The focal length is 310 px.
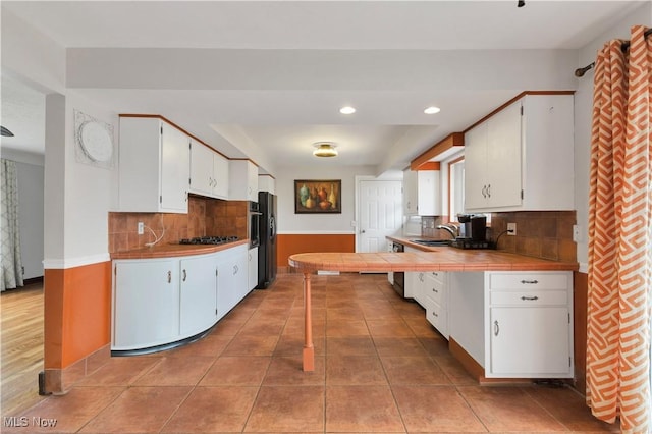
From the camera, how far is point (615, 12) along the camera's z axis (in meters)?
1.68

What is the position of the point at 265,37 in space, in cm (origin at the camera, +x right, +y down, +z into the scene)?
(-37, -111, 191)

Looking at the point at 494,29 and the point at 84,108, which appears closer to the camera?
the point at 494,29

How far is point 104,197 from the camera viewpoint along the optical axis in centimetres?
240

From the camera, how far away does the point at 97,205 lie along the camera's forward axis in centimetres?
231

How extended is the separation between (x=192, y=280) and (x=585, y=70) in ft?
10.9

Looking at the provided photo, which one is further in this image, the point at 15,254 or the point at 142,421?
the point at 15,254

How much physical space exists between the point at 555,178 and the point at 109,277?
3342 millimetres

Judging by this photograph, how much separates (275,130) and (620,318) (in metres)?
3.54

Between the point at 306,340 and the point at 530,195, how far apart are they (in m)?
1.88

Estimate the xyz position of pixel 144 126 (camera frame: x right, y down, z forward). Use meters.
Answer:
(-1.52, -0.75, 2.58)

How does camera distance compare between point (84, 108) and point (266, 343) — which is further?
point (266, 343)

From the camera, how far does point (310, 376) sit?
221 cm

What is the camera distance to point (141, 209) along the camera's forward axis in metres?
2.57

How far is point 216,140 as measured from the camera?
130 inches

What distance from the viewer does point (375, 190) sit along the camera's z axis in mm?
6359

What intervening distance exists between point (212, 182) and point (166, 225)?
715mm

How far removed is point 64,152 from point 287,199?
177 inches

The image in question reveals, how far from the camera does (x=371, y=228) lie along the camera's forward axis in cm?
634

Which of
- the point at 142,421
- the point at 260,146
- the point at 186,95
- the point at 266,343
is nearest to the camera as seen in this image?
the point at 142,421

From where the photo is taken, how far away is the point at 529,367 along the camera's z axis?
2020 millimetres

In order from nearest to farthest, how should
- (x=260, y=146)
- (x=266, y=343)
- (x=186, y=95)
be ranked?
1. (x=186, y=95)
2. (x=266, y=343)
3. (x=260, y=146)

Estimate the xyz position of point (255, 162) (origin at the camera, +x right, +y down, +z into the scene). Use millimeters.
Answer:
(-1038, -799, 4531)
